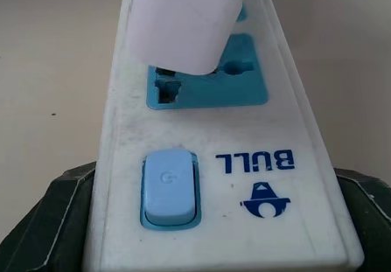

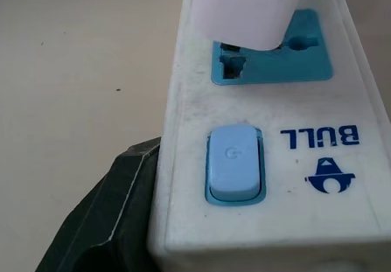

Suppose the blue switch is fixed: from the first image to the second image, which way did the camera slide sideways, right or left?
left

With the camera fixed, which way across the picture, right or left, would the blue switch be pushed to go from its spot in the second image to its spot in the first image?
left

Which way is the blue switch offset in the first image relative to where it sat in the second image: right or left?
left

